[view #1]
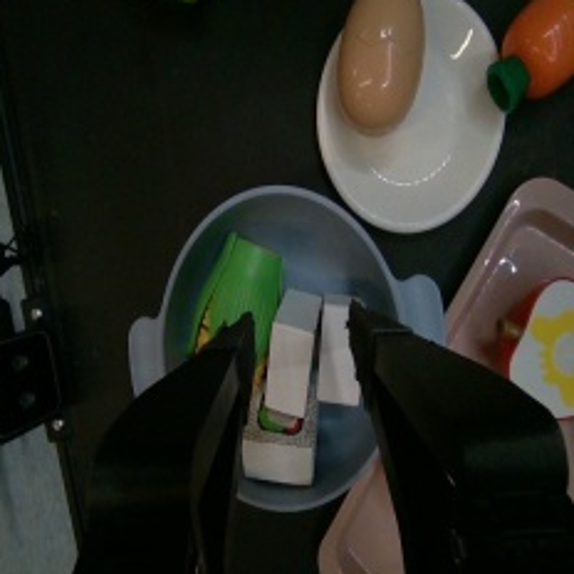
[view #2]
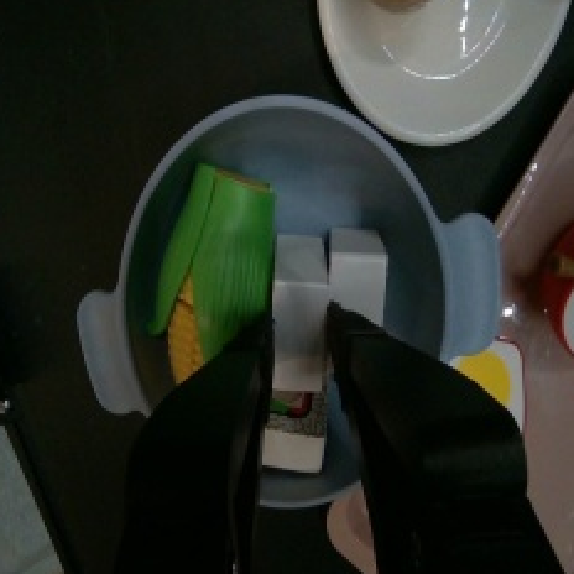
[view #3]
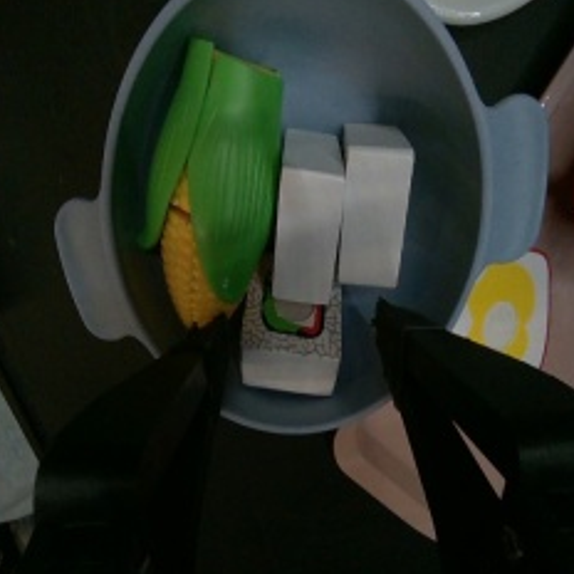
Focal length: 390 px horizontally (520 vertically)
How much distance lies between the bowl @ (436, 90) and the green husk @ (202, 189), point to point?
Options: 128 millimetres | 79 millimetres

79 millimetres

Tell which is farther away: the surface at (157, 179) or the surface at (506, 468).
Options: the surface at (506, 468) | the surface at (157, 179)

the surface at (157, 179)

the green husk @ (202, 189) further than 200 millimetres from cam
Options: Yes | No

No

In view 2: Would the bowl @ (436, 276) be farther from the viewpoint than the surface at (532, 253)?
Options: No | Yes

No

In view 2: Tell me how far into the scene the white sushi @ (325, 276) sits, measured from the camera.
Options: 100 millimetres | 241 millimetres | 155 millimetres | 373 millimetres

155 millimetres

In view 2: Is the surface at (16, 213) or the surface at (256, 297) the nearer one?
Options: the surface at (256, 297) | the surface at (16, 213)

the surface at (256, 297)

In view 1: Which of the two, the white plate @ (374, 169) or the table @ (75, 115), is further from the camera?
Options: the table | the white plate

the table

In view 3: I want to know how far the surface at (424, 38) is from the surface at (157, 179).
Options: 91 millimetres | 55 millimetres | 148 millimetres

91 millimetres

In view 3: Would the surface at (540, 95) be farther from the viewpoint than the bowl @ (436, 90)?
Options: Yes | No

Yes

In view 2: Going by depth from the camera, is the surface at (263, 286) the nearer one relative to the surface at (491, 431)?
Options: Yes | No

No

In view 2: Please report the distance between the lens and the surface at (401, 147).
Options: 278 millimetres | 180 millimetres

180 millimetres

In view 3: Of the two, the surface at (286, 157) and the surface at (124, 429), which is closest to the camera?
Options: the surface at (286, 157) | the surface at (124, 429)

the surface at (124, 429)

